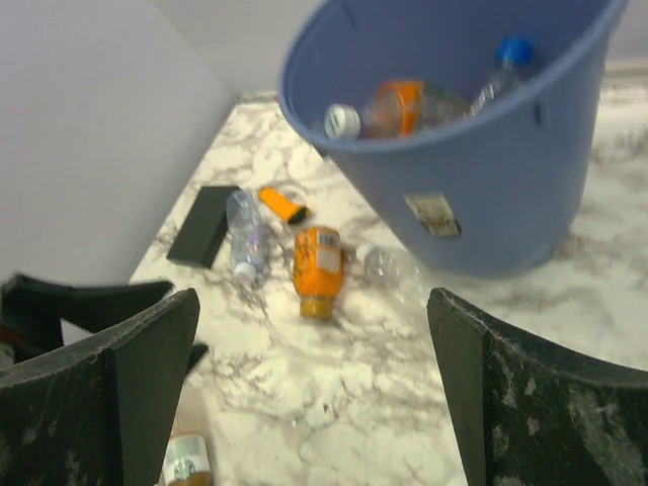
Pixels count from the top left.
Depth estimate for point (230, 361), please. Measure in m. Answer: About 0.57 metres
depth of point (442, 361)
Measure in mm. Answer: About 130 millimetres
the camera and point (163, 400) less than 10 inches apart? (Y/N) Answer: Y
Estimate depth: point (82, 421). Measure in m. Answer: About 0.08 metres
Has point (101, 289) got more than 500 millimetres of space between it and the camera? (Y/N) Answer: N
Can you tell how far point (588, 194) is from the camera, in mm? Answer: About 438 millimetres
